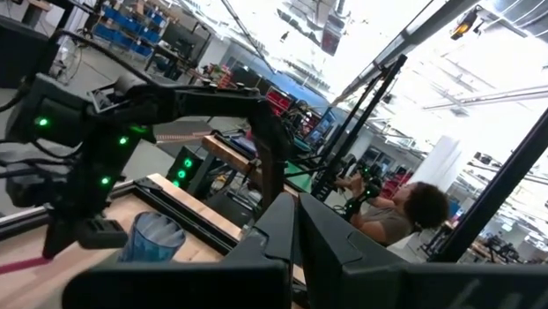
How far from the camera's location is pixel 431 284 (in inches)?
1.38

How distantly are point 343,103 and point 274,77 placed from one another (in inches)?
51.35

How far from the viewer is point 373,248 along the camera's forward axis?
65 mm

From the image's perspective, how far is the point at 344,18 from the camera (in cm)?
404.9

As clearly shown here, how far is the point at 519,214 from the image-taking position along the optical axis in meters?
4.063

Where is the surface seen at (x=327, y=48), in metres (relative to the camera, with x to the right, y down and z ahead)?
(0.903, -1.781, 4.829)

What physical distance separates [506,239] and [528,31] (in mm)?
3493

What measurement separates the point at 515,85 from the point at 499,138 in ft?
3.089

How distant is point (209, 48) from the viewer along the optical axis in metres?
5.204

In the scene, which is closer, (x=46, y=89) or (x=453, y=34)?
(x=46, y=89)

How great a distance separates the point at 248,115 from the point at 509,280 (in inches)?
16.13

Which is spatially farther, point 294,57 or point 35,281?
point 294,57

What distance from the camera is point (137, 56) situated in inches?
194.94

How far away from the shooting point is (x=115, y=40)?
4735 mm

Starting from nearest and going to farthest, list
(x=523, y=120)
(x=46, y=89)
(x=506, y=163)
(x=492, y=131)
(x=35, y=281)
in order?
1. (x=46, y=89)
2. (x=35, y=281)
3. (x=506, y=163)
4. (x=523, y=120)
5. (x=492, y=131)

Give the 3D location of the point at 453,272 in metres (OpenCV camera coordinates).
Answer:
(0.022, 0.015, 0.035)

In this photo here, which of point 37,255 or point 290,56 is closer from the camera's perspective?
point 37,255

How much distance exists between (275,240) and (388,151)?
524.0cm

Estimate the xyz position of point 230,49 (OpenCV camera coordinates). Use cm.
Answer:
(-78.8, -189.0, 518.1)

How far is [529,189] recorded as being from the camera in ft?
12.847

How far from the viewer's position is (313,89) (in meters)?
5.011

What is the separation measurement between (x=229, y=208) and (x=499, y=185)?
2.000 meters

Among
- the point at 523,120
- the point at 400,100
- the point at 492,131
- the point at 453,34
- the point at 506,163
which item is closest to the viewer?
the point at 506,163
